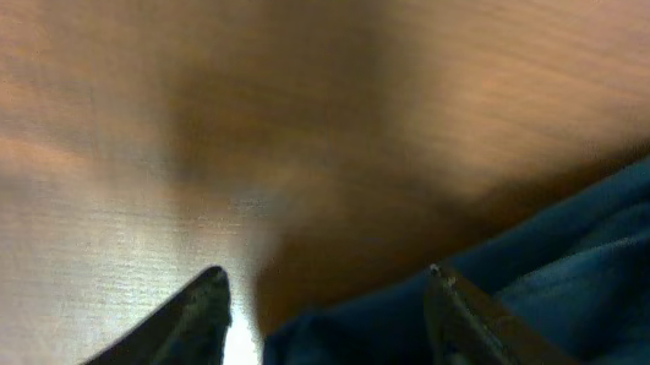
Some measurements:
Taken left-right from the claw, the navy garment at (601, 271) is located 10.5 centimeters to the right.
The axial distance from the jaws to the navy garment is 4.3 centimeters.
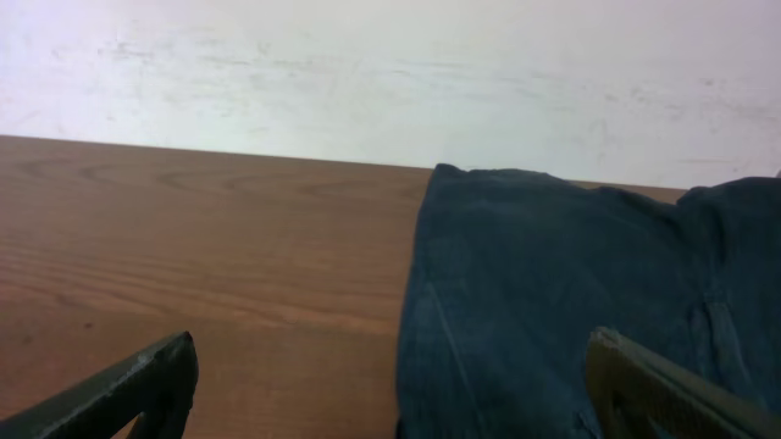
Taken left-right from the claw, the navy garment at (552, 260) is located 15.7 centimeters to the right.
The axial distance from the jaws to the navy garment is 25.8 centimeters.
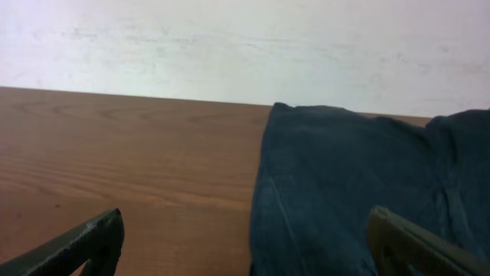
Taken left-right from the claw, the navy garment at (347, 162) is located 16.0 centimeters to the right.
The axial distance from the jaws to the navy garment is 26.0 centimeters.
